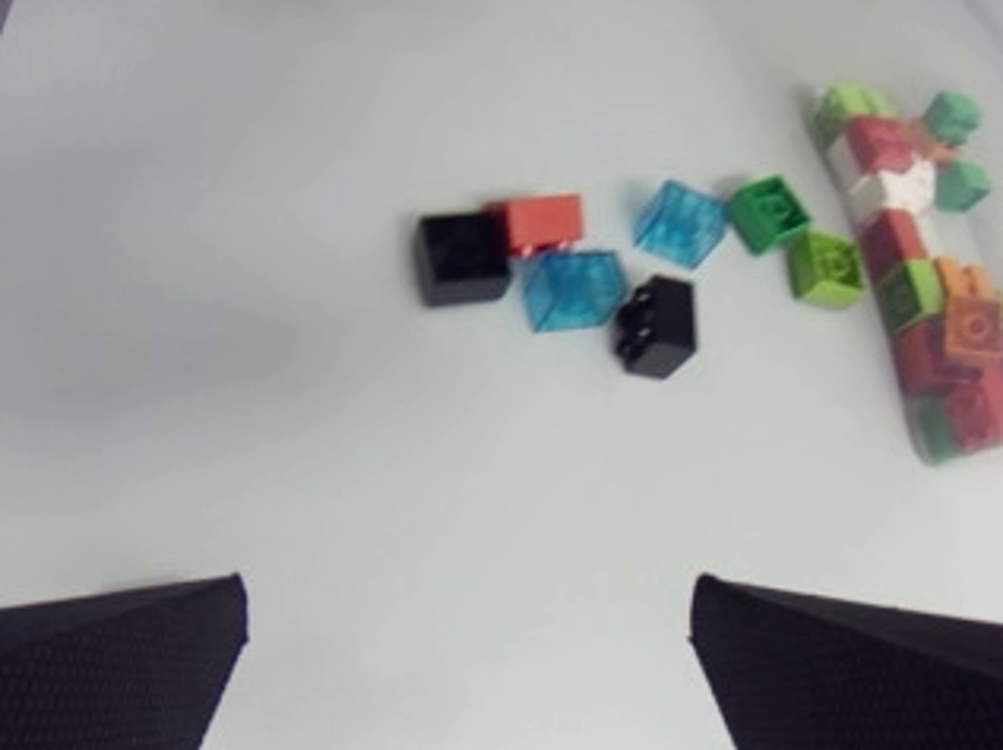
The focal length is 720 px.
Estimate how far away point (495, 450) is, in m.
0.274
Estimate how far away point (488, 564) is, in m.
0.259
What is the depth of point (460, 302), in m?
0.283
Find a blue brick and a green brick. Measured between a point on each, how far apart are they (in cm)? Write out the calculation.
Blue brick: pixel (574, 289), depth ≈ 27.4 cm
Green brick: pixel (827, 273), depth ≈ 32.3 cm
Offset in the image plane ≈ 13.8 cm
Depth offset = 32.3 - 27.4 = 4.9 cm
Distance = sqrt(offset in the image plane^2 + depth offset^2) = sqrt(13.8^2 + 4.9^2) = 14.6 cm
